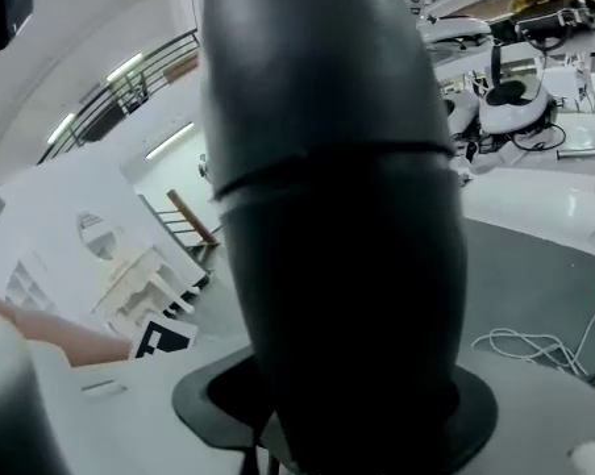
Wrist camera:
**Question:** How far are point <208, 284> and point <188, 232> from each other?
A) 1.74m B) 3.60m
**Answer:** A) 1.74m

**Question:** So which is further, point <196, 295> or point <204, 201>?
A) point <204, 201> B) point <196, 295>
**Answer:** A) point <204, 201>

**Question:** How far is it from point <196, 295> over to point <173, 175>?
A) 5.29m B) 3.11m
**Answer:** B) 3.11m

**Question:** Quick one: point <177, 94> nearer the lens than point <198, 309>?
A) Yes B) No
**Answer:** B) No

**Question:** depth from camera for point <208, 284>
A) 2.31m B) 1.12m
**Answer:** A) 2.31m

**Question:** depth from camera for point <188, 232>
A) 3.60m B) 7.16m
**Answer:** A) 3.60m

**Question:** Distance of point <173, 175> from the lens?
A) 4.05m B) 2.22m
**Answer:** A) 4.05m

